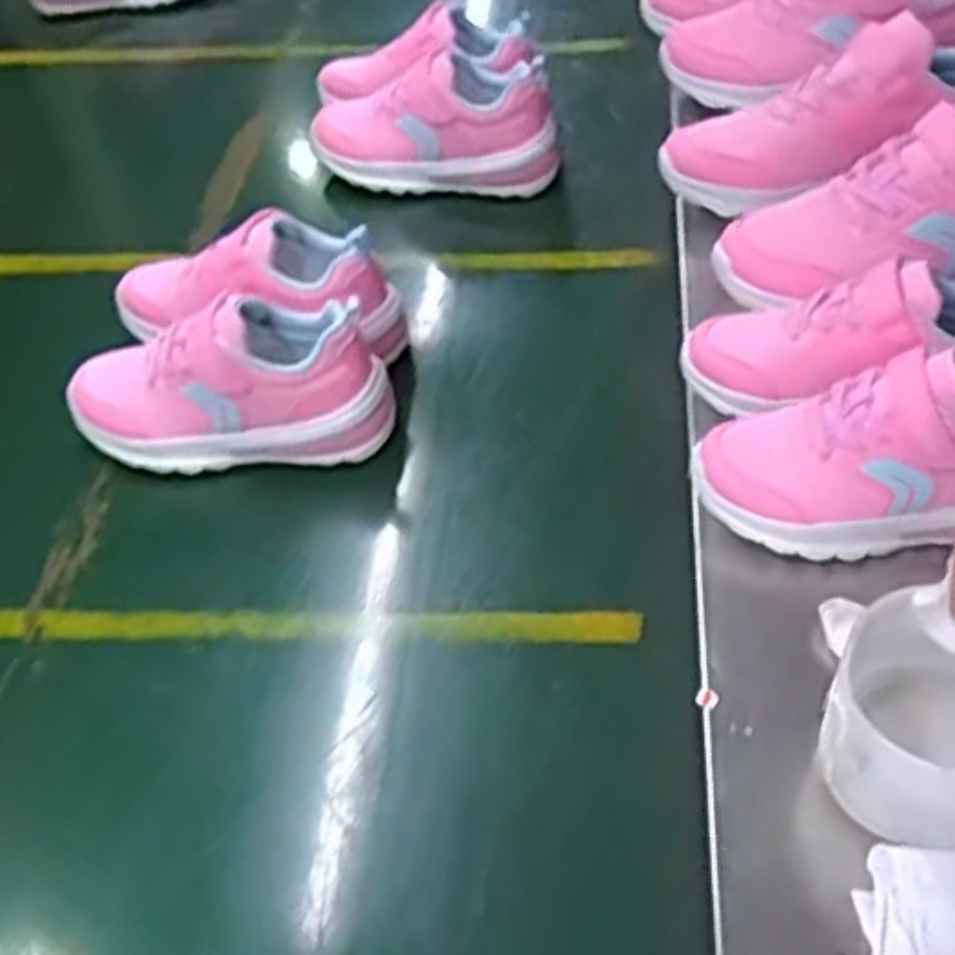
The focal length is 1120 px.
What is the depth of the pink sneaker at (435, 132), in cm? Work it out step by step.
Edges: (309, 124), (557, 132)
Physical span parallel to the image plane ≈ 20.3 cm
Span in pixels = √((557 - 309)² + (132 - 124)²) = 248 px
Distance = focal length · physical span / span in pixels = 1120 · 20.3 / 248 = 91.7 cm
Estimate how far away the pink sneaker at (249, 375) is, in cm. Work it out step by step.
Edges: (65, 393), (389, 375)
Physical span parallel to the image plane ≈ 20.6 cm
Span in pixels = √((389 - 65)² + (393 - 375)²) = 324 px
Distance = focal length · physical span / span in pixels = 1120 · 20.6 / 324 = 71.2 cm
